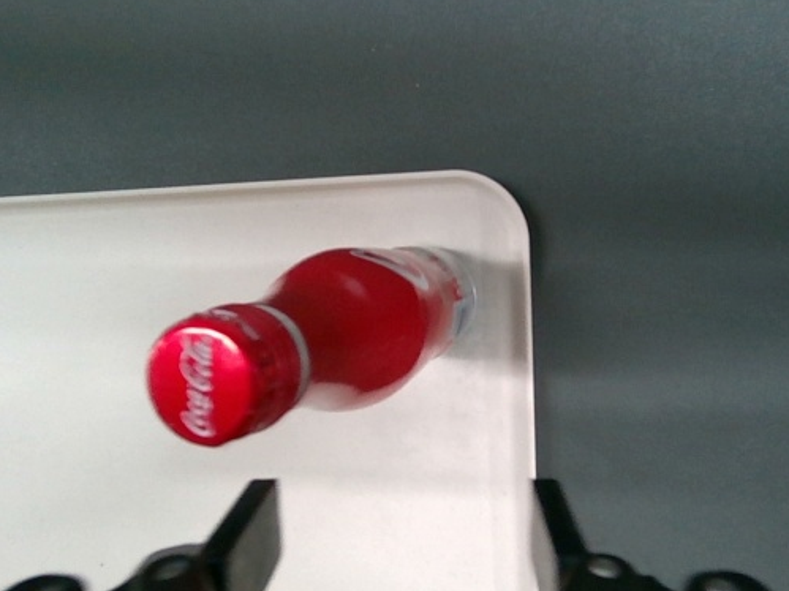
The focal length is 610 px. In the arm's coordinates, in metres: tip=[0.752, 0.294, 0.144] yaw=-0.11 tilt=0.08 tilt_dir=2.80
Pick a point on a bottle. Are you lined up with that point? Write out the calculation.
Bottle: pixel (348, 326)
Going straight down, the gripper lands at: (440, 368)
Gap right in the image ≈ -0.016 m
Gap up in the image ≈ 0.043 m
Image right, in the arm's axes = (cos(yaw), sin(yaw)) = (cos(-0.11), sin(-0.11)) = (0.994, -0.110)
Image up, in the arm's axes = (-sin(yaw), cos(yaw)) = (0.110, 0.994)
Move = gap right × image right + gap up × image up = -0.016 × (0.994, -0.110) + 0.043 × (0.110, 0.994) = (-0.011, 0.045) m
New position = tip + move = (0.752, 0.294) + (-0.011, 0.045) = (0.741, 0.339) m
Distance to move = √((-0.011)² + 0.045²) = 0.046 m
Lined up (within 0.02 m)? 0.046 ≥ 0.02, so no
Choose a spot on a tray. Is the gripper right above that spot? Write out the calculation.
Tray: pixel (52, 470)
Going straight down, the gripper lands at: (440, 368)
Gap right in the image ≈ -0.218 m
Gap up in the image ≈ -0.059 m
Image right, in the arm's axes = (cos(yaw), sin(yaw)) = (cos(-0.11), sin(-0.11)) = (0.994, -0.110)
Image up, in the arm's axes = (-sin(yaw), cos(yaw)) = (0.110, 0.994)
Move = gap right × image right + gap up × image up = -0.218 × (0.994, -0.110) + (-0.059) × (0.110, 0.994) = (-0.223, -0.035) m
New position = tip + move = (0.752, 0.294) + (-0.223, -0.035) = (0.529, 0.259) m
Distance to move = √((-0.223)² + (-0.035)²) = 0.226 m
Lined up (within 0.02 m)? 0.226 ≥ 0.02, so no
